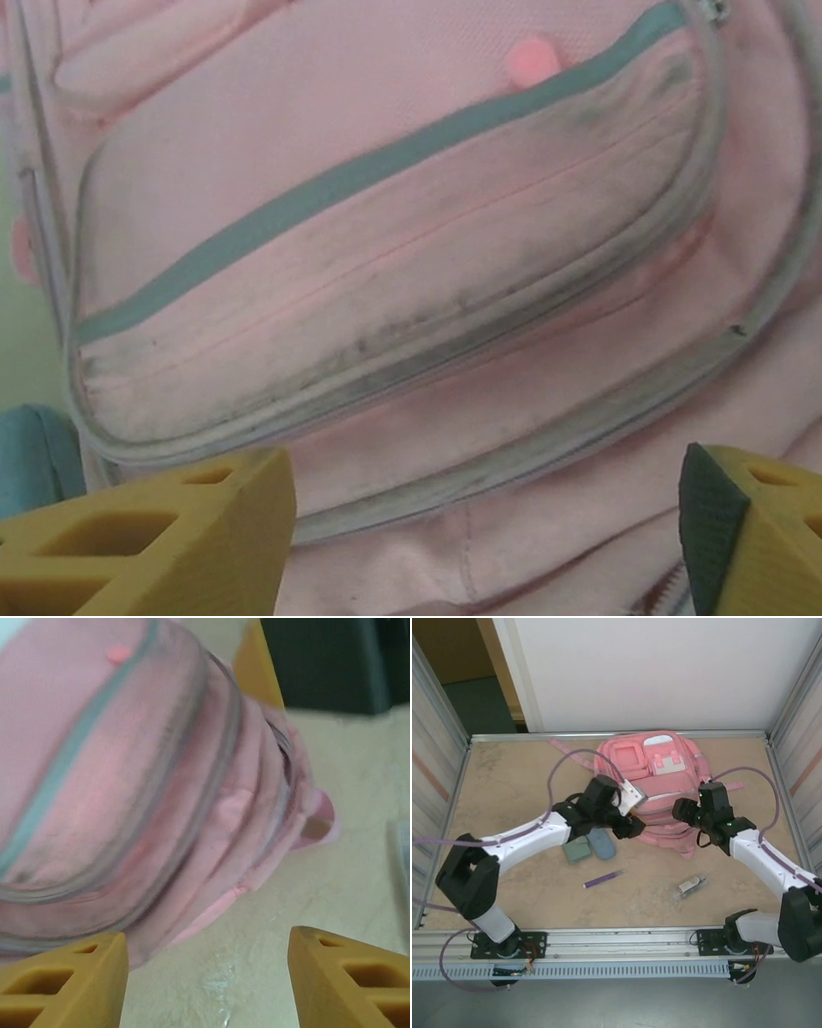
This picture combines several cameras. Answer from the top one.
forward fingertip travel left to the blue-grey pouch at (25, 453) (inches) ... 5.3
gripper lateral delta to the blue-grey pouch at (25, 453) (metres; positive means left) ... 0.209
